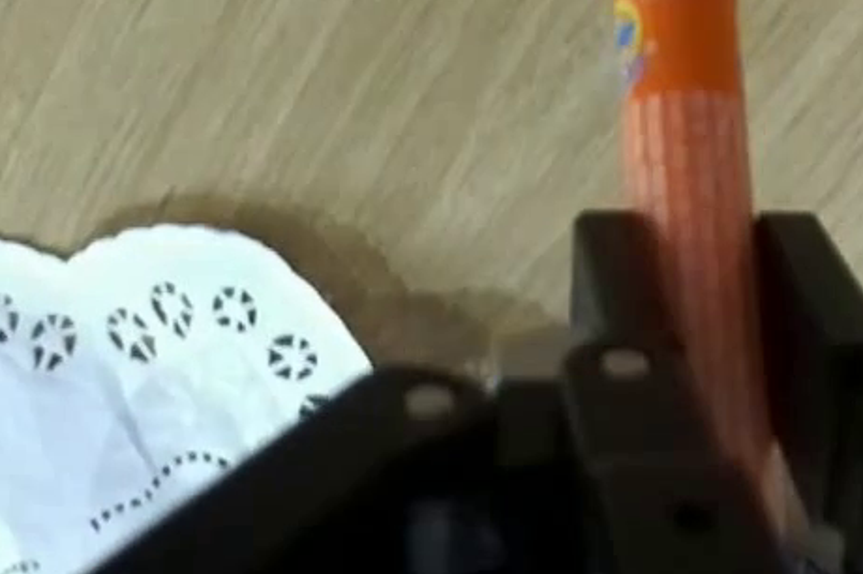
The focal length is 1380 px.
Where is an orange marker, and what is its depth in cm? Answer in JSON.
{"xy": [680, 34], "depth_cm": 16.9}
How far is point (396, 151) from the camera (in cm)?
28.9
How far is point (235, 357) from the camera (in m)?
0.313
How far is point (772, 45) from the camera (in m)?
0.263
